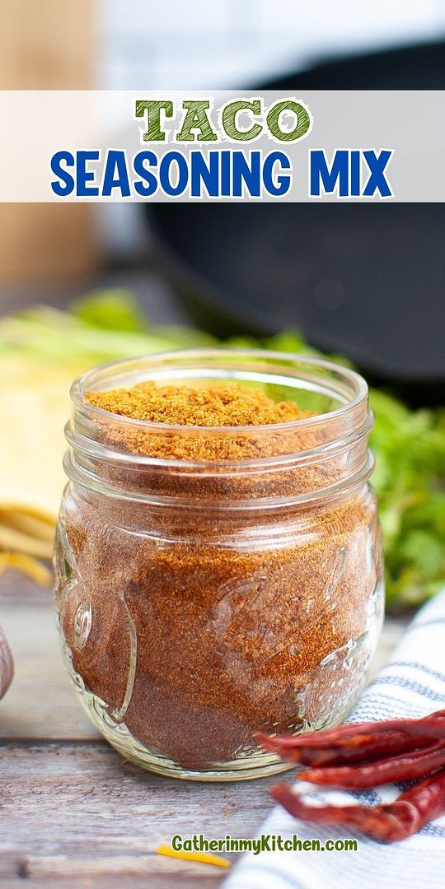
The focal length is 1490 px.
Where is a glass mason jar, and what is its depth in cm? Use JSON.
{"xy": [219, 566], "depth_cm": 32.2}
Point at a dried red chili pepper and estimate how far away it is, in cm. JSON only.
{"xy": [345, 747], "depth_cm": 32.5}
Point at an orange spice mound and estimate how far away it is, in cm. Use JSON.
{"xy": [197, 404], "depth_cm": 35.0}
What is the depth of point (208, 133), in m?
0.391
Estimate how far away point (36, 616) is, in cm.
42.8
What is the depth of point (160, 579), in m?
0.323
